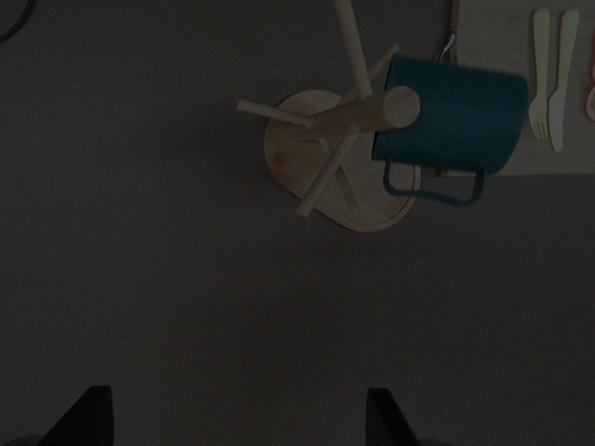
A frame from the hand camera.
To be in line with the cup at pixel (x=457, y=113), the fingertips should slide 13.7 cm right.
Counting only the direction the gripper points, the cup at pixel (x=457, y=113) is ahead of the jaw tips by 13.4 cm.
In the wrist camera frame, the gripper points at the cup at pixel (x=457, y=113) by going up.
